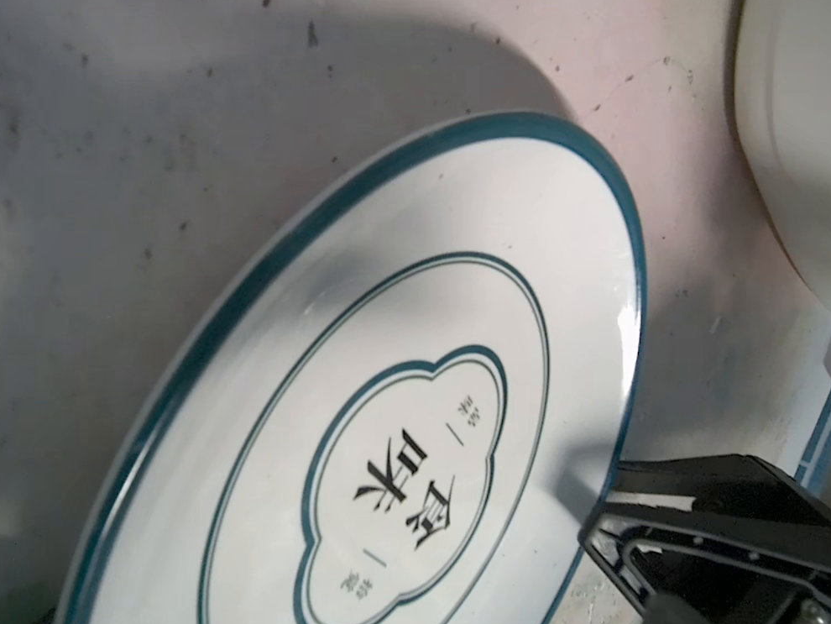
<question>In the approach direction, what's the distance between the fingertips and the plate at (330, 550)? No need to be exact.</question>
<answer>1 inch</answer>
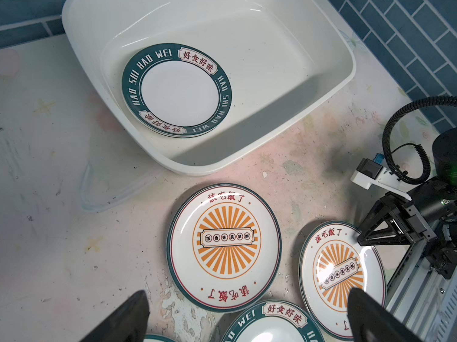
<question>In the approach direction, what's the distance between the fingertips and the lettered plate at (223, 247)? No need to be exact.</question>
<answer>7 inches</answer>
